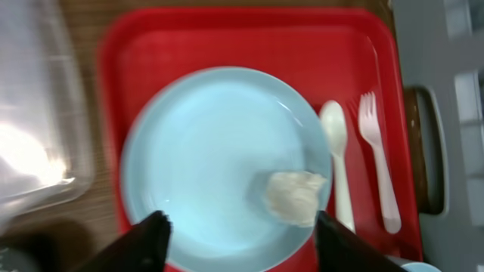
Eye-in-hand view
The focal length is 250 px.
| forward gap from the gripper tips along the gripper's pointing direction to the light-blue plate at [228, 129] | 14.1 centimetres. |
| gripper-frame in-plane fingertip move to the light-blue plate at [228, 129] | Left 1.3 centimetres; down 2.4 centimetres. |
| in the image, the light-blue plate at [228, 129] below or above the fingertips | Above. |
